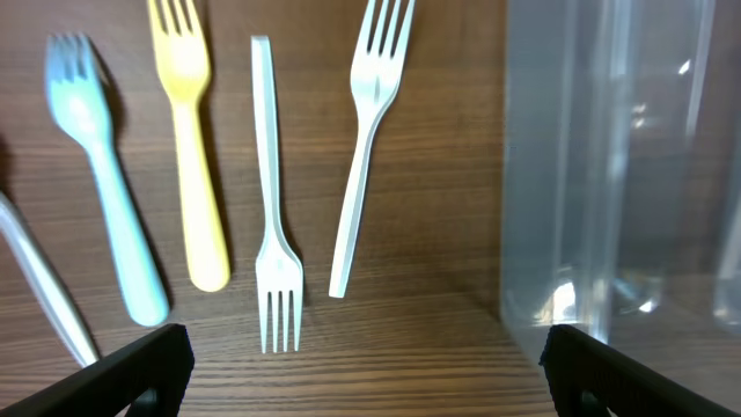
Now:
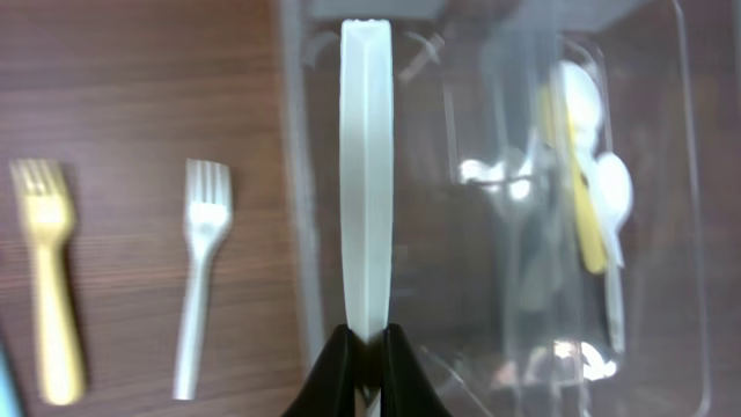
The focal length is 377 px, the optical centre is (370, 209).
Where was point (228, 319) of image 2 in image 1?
[391, 208]
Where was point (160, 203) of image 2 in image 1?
[315, 52]
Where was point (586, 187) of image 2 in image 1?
out of view
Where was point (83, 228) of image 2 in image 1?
[223, 82]
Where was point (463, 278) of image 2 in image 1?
[684, 178]
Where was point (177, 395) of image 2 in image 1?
[330, 292]
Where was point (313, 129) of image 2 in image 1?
out of view
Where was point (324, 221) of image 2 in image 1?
[520, 90]
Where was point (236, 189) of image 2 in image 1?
[413, 39]
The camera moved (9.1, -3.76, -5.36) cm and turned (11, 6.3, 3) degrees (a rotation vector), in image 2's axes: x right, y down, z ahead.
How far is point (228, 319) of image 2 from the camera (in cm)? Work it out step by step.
In image 1: (391, 208)
Lens distortion: small
With the camera's turn undone = (391, 208) rotated by (-11, -6.3, -3) degrees = (351, 281)
Shift in x = 351 − 228 = 123 px
Pixels from centre = 351 − 370 = -19 px
Depth = (focal length × move right − pixels from centre × move ahead) / shift = (377 × 9.1 − (-19) × (-5.36)) / 123 = (3430.7 − 101.84) / 123 = 3328.86 / 123 = 27.1 cm
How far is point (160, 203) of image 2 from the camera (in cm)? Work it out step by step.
In image 1: (315, 52)
Lens distortion: small
With the camera's turn undone = (315, 52) rotated by (-11, -6.3, -3) degrees = (270, 133)
Shift in x = 270 − 160 = 110 px
Pixels from centre = 270 − 370 = -100 px
Depth = (focal length × move right − pixels from centre × move ahead) / shift = (377 × 9.1 − (-100) × (-5.36)) / 110 = (3430.7 − 536) / 110 = 2894.7 / 110 = 26.3 cm
